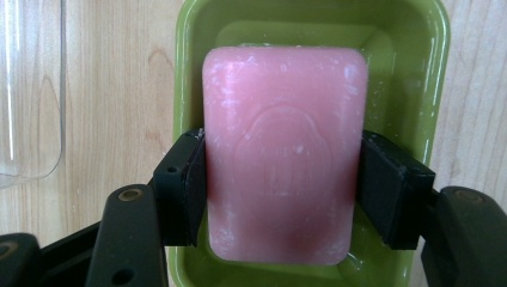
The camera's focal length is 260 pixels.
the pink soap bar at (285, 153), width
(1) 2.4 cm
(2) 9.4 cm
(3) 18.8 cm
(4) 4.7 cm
4
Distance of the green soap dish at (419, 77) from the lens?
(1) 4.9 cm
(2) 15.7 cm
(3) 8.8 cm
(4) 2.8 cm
3
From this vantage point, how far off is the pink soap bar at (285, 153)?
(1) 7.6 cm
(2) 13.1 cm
1
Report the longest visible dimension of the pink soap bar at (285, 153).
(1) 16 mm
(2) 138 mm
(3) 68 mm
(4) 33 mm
3
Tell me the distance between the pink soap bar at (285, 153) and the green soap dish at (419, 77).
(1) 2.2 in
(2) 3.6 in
1
